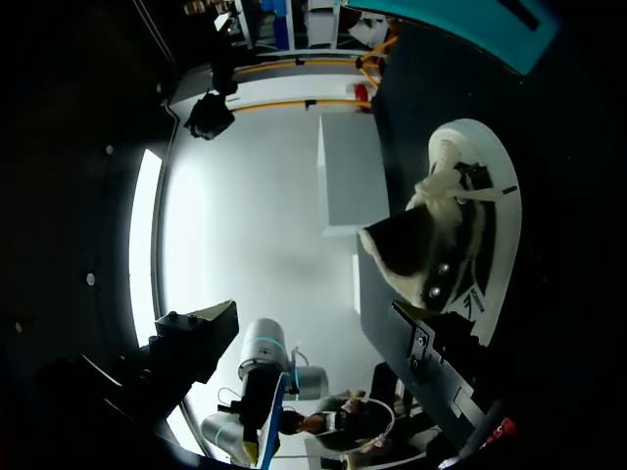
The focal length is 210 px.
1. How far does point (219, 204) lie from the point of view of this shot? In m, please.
Around 1.707 m
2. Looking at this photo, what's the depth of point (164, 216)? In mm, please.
Around 1708 mm
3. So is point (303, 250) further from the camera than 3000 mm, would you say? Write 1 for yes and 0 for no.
0
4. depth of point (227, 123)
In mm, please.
Around 1285 mm
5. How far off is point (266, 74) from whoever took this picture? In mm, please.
Around 1683 mm
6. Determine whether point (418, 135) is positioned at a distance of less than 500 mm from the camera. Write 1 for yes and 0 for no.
1
